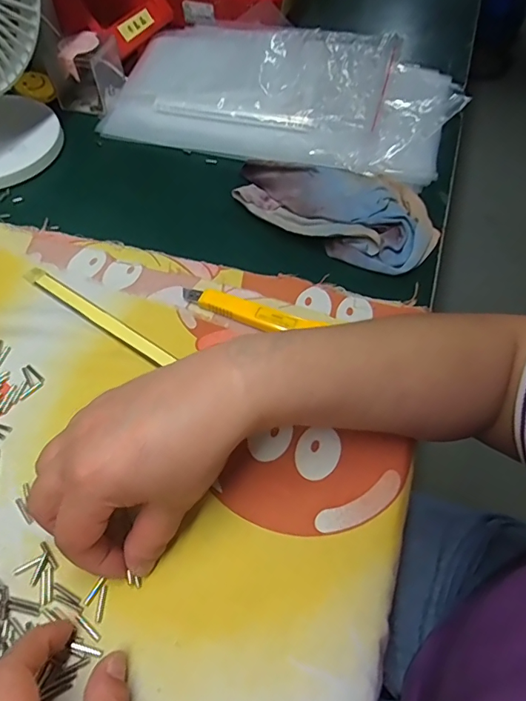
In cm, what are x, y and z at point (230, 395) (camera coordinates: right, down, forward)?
(-1.5, 2.1, 22.2)

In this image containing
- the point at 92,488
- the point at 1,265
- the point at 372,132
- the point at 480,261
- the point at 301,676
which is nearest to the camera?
the point at 92,488

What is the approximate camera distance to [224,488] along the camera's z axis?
28.3 centimetres

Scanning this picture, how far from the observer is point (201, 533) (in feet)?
0.878

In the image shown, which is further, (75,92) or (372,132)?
(75,92)

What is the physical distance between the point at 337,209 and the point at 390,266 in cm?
6.8

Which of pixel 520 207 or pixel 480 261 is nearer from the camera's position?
pixel 520 207

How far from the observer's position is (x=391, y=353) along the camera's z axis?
26.6 centimetres

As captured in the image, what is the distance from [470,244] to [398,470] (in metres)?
1.529

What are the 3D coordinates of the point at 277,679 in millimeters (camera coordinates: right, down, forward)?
(7, 163, 231)

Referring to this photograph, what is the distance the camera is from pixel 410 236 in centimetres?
38.9

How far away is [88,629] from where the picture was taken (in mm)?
243

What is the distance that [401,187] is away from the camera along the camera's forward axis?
0.417m

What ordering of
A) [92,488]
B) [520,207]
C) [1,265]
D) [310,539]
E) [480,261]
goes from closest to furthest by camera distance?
[92,488], [310,539], [1,265], [520,207], [480,261]

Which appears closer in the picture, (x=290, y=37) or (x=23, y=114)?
(x=23, y=114)

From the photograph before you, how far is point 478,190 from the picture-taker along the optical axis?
1.527 metres

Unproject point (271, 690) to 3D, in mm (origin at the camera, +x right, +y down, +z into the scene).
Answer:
(4, 167, 228)

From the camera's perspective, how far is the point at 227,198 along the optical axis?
0.419m

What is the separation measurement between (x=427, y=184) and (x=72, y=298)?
327 millimetres

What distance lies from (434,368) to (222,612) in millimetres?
175

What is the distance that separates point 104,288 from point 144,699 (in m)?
0.266

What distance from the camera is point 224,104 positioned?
18.30 inches

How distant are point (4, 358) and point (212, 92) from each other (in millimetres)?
332
